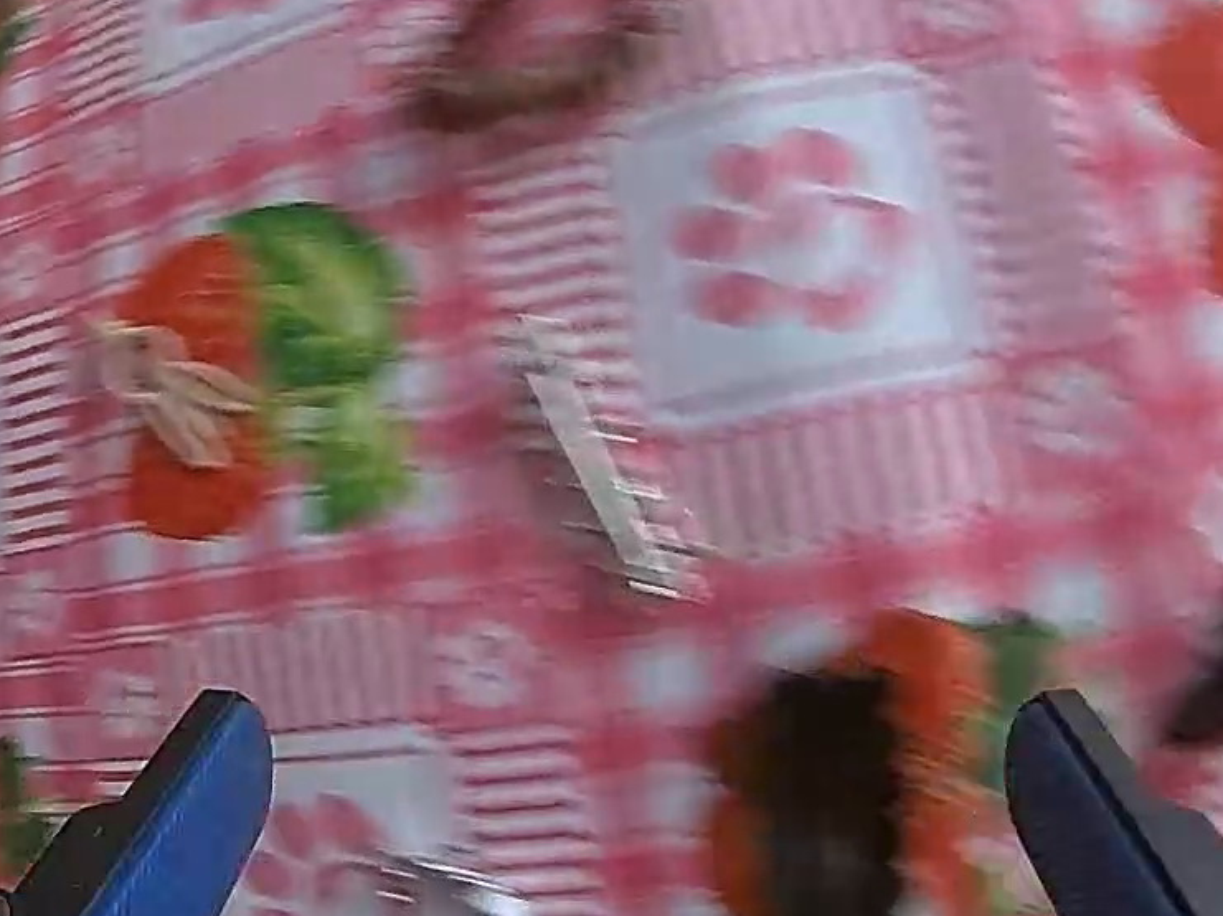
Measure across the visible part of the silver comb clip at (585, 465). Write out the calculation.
Physical size ≈ 6.5 cm
Edge pixels: (507, 341), (671, 600)
Size in pixels = √((671 − 507)² + (600 − 341)²) = 307 px
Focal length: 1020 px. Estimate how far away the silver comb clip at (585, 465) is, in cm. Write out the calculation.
Depth = focal length × physical size ÷ size in pixels = 1020 × 6.5 ÷ 307 = 21.6 cm
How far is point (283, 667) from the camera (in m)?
0.217
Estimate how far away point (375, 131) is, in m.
0.232
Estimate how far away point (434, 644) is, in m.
0.210
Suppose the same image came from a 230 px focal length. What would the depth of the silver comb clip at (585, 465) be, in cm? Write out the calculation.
Depth = focal length × physical size ÷ size in pixels = 230 × 6.5 ÷ 307 = 4.9 cm
